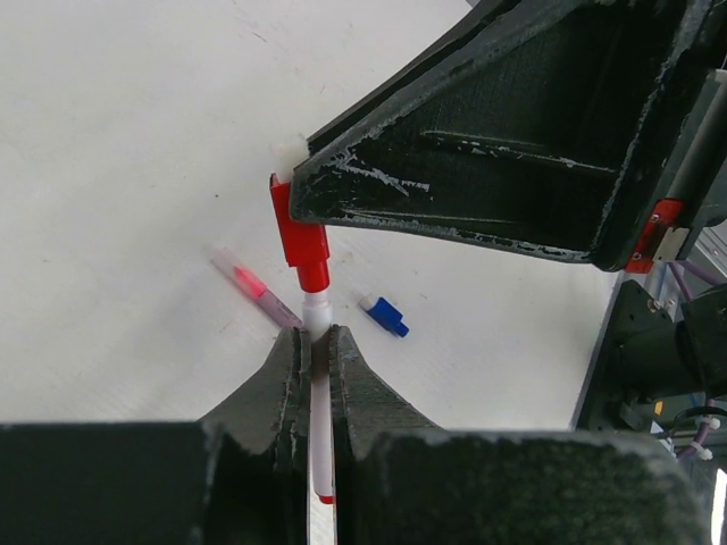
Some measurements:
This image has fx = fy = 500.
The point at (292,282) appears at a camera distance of 35 cm.
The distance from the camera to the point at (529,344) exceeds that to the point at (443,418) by 7 cm.
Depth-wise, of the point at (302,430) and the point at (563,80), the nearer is the point at (302,430).
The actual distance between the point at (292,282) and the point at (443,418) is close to 15 cm.
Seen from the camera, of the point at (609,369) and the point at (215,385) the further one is the point at (609,369).
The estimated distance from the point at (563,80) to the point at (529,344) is 35 cm.
